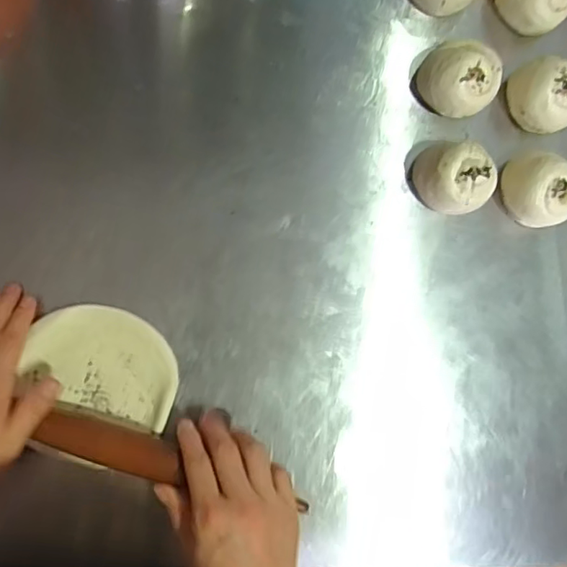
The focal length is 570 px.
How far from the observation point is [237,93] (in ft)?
1.730

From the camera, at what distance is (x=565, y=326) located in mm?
549

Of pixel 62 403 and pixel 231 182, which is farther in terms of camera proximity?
pixel 231 182

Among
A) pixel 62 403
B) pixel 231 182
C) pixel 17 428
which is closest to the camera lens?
pixel 17 428

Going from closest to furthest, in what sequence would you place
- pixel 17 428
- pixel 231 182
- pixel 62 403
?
1. pixel 17 428
2. pixel 62 403
3. pixel 231 182

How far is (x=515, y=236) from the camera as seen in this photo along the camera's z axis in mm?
558

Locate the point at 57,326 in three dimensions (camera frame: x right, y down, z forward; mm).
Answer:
(-185, 35, 471)

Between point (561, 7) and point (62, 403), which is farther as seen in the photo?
point (561, 7)

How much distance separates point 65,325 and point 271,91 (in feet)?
0.903

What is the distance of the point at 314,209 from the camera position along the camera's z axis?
0.524 metres

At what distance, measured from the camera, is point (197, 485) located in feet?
1.372

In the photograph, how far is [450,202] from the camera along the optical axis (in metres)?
0.504

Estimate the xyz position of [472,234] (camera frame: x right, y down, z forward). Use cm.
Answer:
(18.2, -4.7, 55.2)

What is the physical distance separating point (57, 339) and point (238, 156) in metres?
0.222

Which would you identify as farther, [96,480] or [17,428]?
[96,480]

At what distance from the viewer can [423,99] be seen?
53.4 centimetres

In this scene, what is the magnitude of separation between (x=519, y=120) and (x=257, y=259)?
283 mm

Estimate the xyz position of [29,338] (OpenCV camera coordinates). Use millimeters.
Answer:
(-205, 45, 466)

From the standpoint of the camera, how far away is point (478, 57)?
0.505 m

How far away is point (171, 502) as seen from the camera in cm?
42.9

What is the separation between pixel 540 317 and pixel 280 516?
312mm

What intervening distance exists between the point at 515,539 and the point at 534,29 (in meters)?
0.482

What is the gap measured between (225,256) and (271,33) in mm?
213
